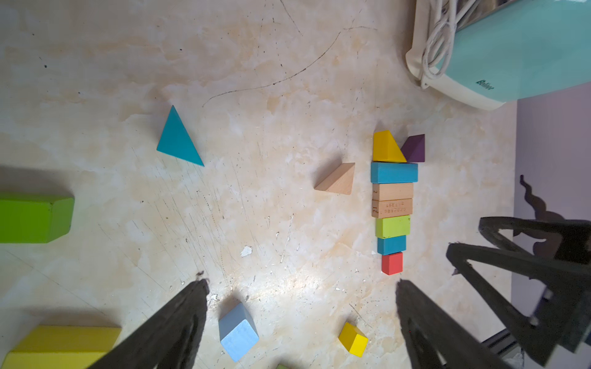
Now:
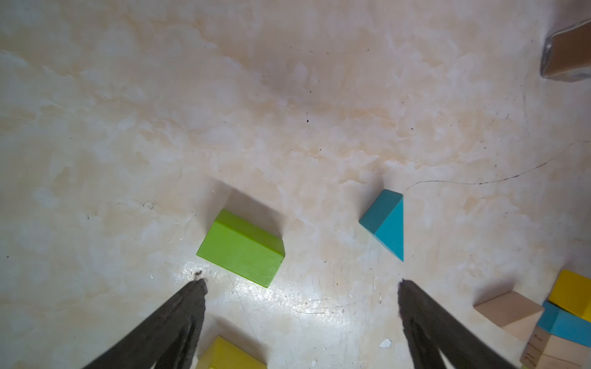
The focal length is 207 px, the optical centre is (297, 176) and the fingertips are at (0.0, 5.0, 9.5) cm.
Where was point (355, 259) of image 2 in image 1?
[176, 187]
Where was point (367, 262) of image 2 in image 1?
[192, 186]
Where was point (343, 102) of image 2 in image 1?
[83, 39]
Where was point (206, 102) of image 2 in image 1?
out of view
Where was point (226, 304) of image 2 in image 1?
[31, 289]
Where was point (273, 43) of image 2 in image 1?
out of view
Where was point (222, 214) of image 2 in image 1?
out of view
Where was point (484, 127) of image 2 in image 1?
[256, 33]
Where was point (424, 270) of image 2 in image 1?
[254, 173]
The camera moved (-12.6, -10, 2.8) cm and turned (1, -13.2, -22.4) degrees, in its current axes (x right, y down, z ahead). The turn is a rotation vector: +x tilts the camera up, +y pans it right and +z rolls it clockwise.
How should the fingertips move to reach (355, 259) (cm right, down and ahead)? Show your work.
In image 1: (176, 187)
Lens distortion: small
With the camera's turn undone = (176, 187) rotated by (-1, 13.2, 22.4) degrees = (236, 156)
Disparity in x = 236 - 355 = -119 px
Pixels from centre = 236 - 297 = -61 px
Depth = (focal length × move right - pixels from centre × move ahead) / disparity = (207 × (-12.6) - (-61) × 2.8) / (-119) = (-2608.2 - (-170.8)) / (-119) = -2437.4 / (-119) = 20.5 cm
Right of the camera ≈ 5.8 cm
Down from the camera ≈ 7.7 cm
From the fingertips = (right, down, depth) - fingertips = (5.8, 7.7, 20.5) - (0.0, 5.0, 9.5) = (5.8, 2.7, 11.0) cm
Between the fingers? no
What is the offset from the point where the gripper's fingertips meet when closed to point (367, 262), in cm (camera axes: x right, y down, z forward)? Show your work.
In image 1: (192, 186)
Lens distortion: small
With the camera's turn undone = (192, 186) rotated by (-1, 13.2, 22.4) degrees = (249, 160)
Disparity in x = 249 - 367 = -118 px
Pixels from centre = 249 - 297 = -48 px
Depth = (focal length × move right - pixels from centre × move ahead) / disparity = (207 × (-12.6) - (-48) × 2.8) / (-118) = (-2608.2 - (-134.4)) / (-118) = -2473.8 / (-118) = 21.0 cm
Right of the camera ≈ 7.2 cm
Down from the camera ≈ 8.2 cm
From the fingertips = (right, down, depth) - fingertips = (7.2, 8.2, 21.0) - (0.0, 5.0, 9.5) = (7.2, 3.2, 11.5) cm
Between the fingers? no
